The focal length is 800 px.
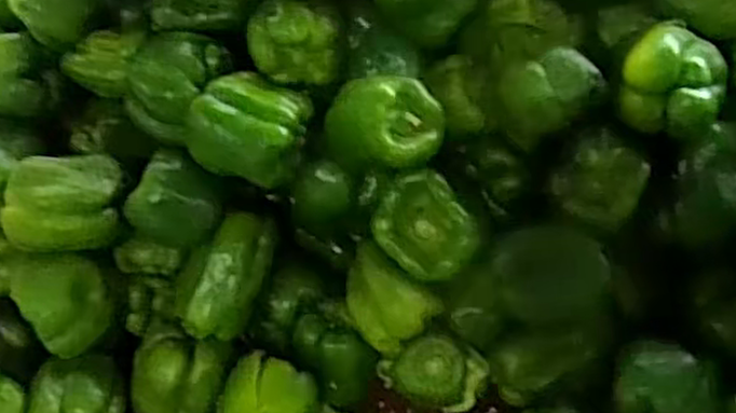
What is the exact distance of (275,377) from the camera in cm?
58.9

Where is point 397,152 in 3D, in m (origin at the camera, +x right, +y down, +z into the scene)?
(0.021, -0.038, 0.551)

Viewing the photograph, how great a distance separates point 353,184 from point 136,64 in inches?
7.39

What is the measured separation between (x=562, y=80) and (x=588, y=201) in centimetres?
9.0

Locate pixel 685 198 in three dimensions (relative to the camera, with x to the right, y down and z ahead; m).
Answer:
(0.231, -0.006, 0.574)

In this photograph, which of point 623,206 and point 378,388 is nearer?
point 623,206

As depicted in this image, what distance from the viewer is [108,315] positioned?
622 mm

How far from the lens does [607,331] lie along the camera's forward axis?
1.949 ft

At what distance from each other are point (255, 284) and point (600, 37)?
33.7 cm

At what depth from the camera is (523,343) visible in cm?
60.8

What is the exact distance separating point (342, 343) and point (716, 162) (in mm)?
305

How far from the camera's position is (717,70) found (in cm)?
54.2

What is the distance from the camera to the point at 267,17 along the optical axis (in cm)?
58.6

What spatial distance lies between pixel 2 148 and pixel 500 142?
0.388 m

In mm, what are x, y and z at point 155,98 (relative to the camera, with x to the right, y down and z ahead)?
(-157, -81, 591)

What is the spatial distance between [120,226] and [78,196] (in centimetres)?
4.1

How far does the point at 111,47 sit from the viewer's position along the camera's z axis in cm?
63.4

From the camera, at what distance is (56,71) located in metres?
0.644

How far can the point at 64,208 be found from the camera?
1.906 ft
